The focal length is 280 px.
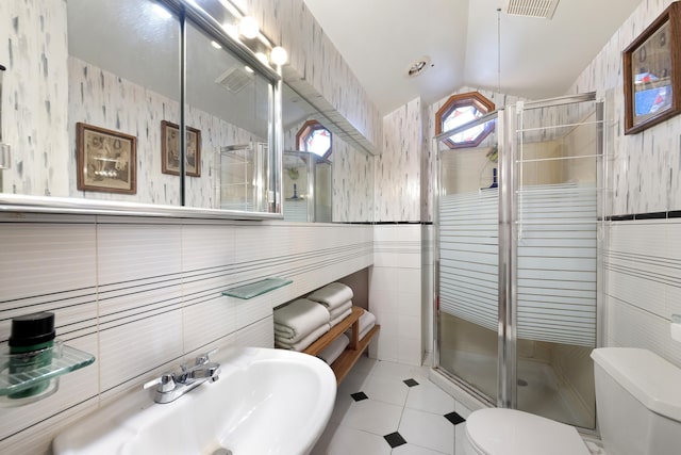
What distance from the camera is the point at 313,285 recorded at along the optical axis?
5.10 ft

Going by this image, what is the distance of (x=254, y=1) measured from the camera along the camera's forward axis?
41.9 inches

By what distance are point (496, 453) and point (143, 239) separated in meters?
1.43

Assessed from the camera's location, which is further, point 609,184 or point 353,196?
point 353,196

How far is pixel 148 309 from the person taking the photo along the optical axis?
0.72 meters

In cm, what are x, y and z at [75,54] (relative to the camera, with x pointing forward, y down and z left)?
(60, -37, 58)

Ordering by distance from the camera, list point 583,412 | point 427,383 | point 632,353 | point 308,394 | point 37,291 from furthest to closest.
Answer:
point 427,383, point 583,412, point 632,353, point 308,394, point 37,291

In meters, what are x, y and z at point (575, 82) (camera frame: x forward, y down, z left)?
(2.10, -1.09, -1.77)

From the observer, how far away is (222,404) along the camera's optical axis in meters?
0.80

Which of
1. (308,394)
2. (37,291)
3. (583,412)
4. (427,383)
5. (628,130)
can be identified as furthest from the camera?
(427,383)

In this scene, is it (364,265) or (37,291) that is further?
(364,265)

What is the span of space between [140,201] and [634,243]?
82.5 inches

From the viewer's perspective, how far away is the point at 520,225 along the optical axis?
5.77 feet

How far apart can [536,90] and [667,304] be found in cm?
188

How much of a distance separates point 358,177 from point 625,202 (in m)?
1.79

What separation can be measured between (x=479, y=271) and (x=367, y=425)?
1278 mm

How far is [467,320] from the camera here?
216cm

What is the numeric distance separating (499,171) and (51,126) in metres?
2.05

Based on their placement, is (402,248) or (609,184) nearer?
(609,184)

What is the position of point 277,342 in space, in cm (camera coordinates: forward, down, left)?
(136, 56, 31)

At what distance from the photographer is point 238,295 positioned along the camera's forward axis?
3.08 ft

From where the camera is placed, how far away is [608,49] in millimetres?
1644

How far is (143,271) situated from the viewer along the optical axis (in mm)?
710
